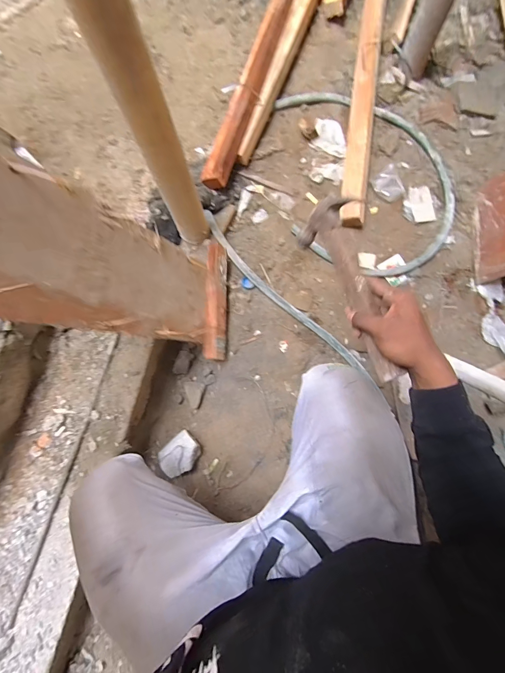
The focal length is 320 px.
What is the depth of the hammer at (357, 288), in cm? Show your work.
Edges: (326, 197), (382, 383)
Real size across the view ≈ 27.6 cm
Size in pixels = sqrt((382 - 326)^2 + (383 - 197)^2) = 194 px
Depth = focal length * real size / size in pixels = 320 * 27.6 / 194 = 45.5 cm
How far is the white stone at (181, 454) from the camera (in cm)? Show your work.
Edges: (162, 472), (196, 440)
Real size across the view ≈ 11.0 cm
Size in pixels = sqrt((196 - 162)^2 + (472 - 440)^2) = 47 px
Depth = focal length * real size / size in pixels = 320 * 11.0 / 47 = 74.9 cm
